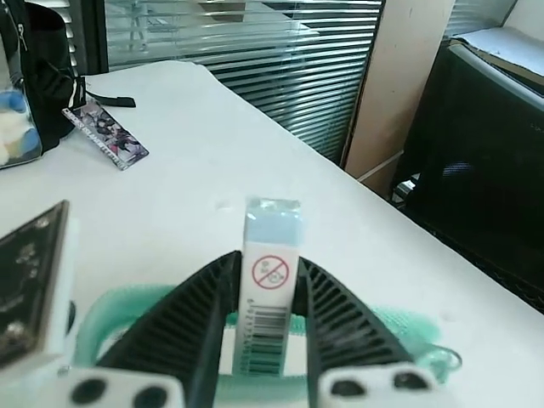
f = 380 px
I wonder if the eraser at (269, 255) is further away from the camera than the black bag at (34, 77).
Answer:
nope
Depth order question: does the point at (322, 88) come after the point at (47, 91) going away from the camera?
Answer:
yep
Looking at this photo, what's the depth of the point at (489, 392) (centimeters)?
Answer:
35.6
